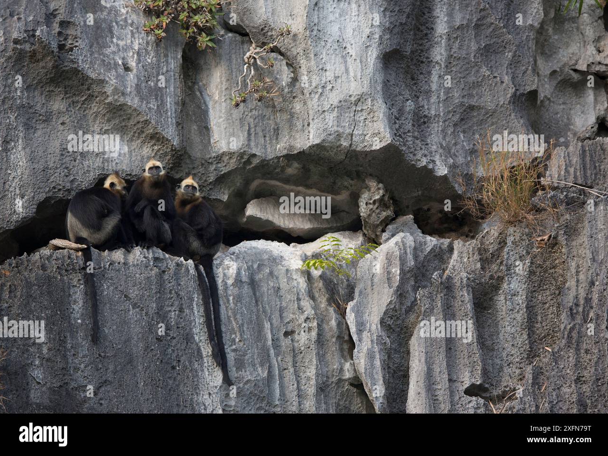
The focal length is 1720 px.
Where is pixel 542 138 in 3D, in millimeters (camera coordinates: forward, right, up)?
(18467, 2559, 963)

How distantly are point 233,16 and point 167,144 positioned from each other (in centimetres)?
171

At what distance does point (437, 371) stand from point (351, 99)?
138 inches

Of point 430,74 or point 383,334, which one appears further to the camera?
point 430,74

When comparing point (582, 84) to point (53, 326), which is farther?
point (582, 84)

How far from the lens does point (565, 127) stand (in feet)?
61.6

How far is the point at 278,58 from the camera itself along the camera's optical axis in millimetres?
17641

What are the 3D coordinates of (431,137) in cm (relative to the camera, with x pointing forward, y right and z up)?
(1767, 131, 93)

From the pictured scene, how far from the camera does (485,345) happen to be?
15.1 meters

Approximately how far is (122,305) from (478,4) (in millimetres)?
5770

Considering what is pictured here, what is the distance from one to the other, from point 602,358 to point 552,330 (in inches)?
49.7

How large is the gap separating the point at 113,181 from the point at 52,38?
1487mm

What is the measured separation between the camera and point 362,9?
17.4 m

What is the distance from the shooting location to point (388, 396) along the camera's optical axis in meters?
14.8

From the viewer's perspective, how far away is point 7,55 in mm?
16361

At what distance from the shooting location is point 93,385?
14.1 metres

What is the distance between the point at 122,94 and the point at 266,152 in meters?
1.59

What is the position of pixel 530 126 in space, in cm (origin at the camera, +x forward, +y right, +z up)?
(1842, 243, 109)

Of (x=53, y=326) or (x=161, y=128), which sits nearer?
(x=53, y=326)

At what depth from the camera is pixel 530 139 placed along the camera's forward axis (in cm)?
1784

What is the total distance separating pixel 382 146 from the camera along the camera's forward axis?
16828mm
